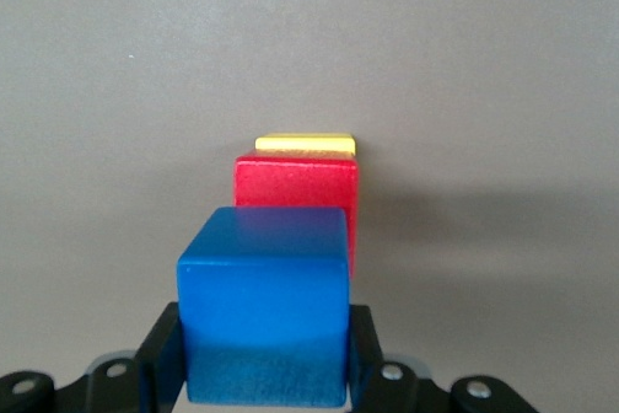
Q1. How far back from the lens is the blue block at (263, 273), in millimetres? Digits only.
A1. 138

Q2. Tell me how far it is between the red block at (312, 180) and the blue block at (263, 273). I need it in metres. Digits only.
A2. 0.056

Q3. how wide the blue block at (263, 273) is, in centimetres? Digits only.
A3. 5.0

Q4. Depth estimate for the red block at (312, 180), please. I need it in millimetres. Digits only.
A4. 186

